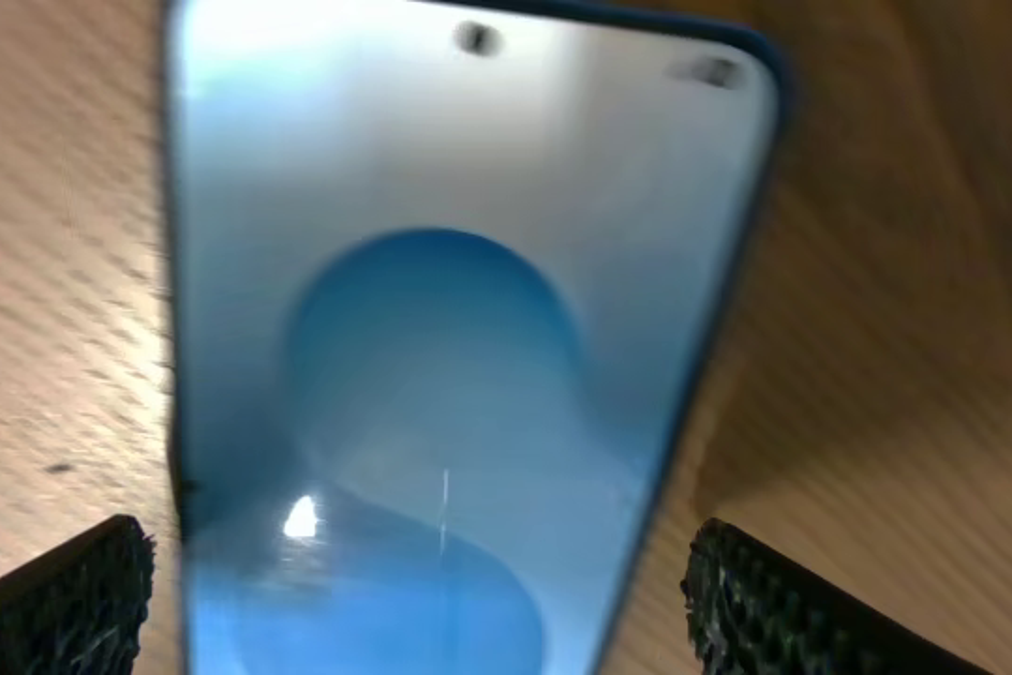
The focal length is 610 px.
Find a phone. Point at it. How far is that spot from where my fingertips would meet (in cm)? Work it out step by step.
Where the fingertips would meet: at (420, 553), depth ≈ 9.5 cm
Phone: at (465, 169), depth ≈ 8.5 cm
Ahead = object depth − fingertip depth = 8.5 − 9.5 = -1.0 cm
Right of the fingertips ≈ 0.6 cm
Down from the fingertips ≈ -5.7 cm
Straight-line distance = √(ahead² + right² + down²) = √((-1.0)² + 0.6² + (-5.7)²) = 5.8 cm
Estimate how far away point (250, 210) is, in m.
0.088
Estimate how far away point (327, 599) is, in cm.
11.3
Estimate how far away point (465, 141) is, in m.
0.083
